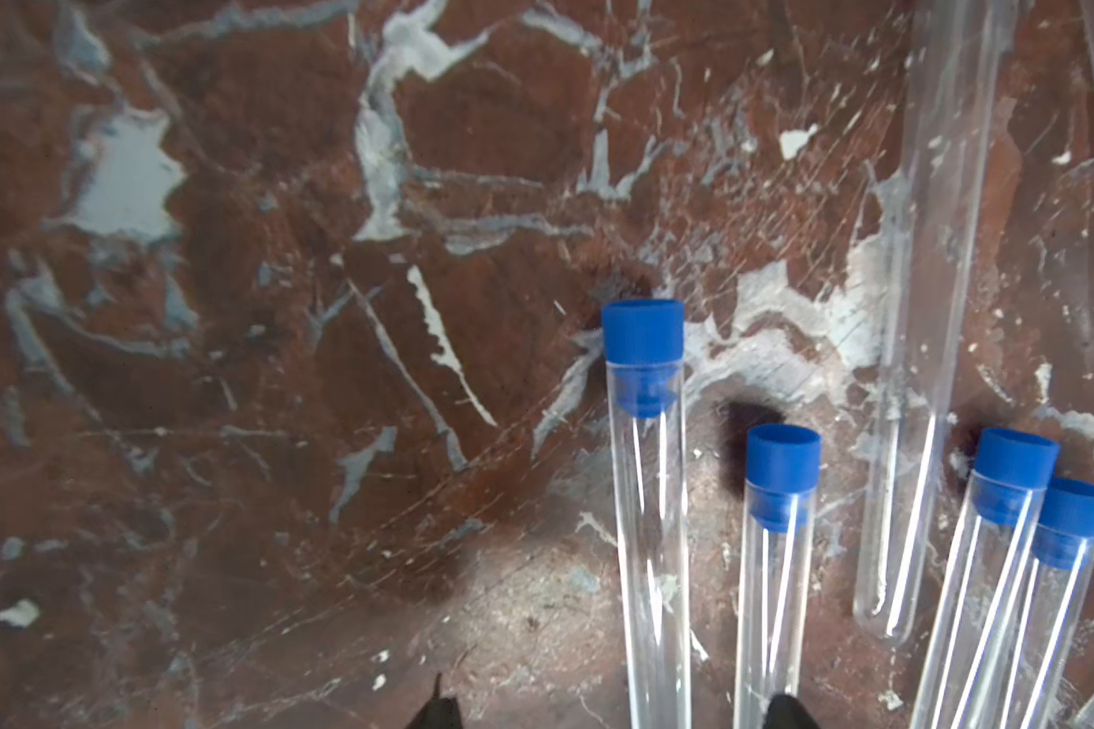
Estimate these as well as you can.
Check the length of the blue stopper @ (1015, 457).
22 mm
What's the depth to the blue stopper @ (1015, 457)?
125 mm
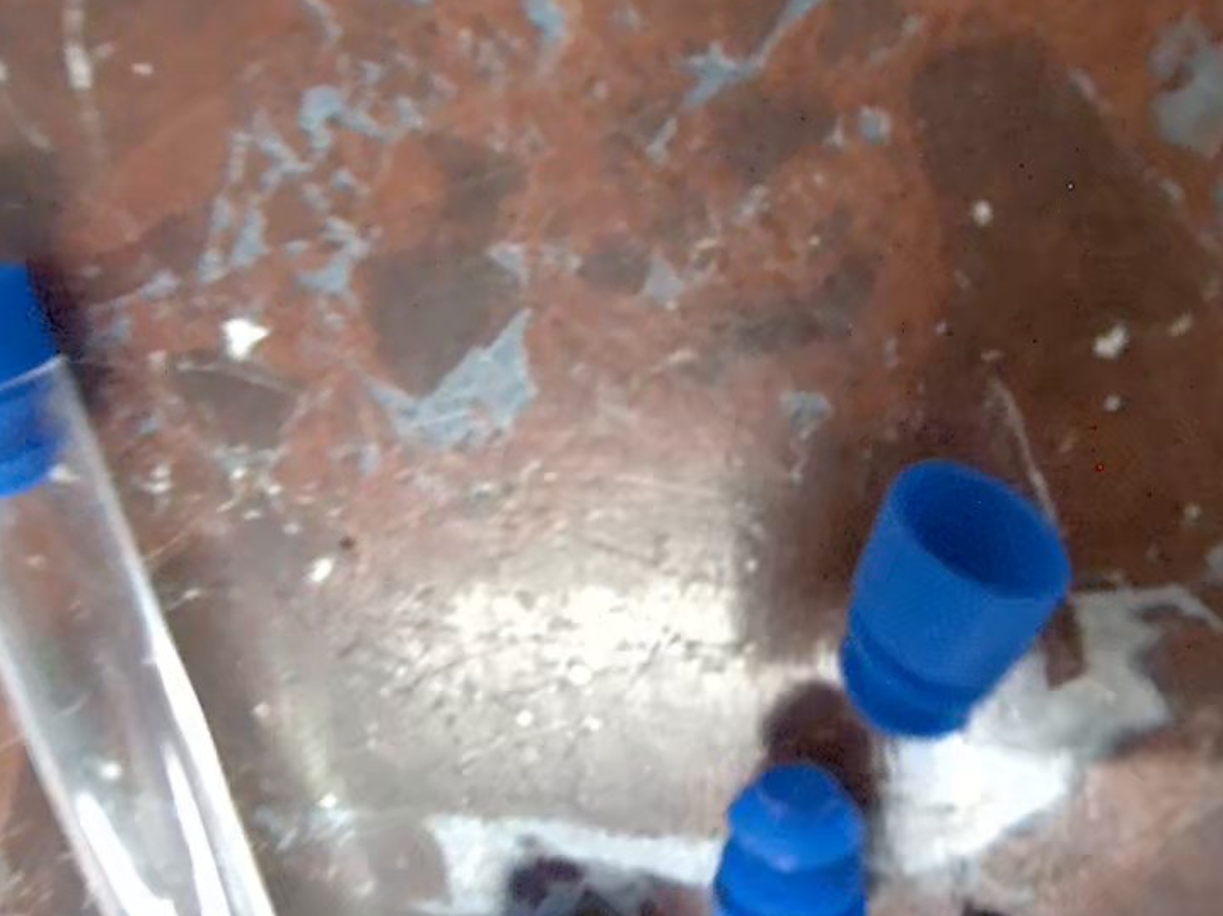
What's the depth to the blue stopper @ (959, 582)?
90 mm
